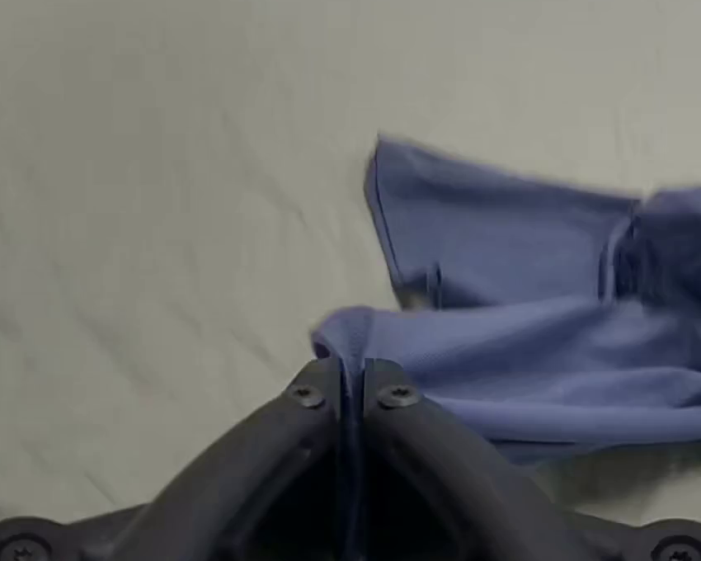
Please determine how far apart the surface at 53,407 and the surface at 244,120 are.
29.2 cm
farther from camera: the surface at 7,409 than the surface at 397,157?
nope
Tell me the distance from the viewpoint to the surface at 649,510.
22.1 cm
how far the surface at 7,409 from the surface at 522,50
63.6 cm
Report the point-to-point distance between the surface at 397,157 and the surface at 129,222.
22.0 cm
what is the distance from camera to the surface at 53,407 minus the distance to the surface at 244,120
-16.7 cm
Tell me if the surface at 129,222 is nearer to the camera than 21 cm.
nope
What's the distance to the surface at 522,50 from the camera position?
51.9 cm
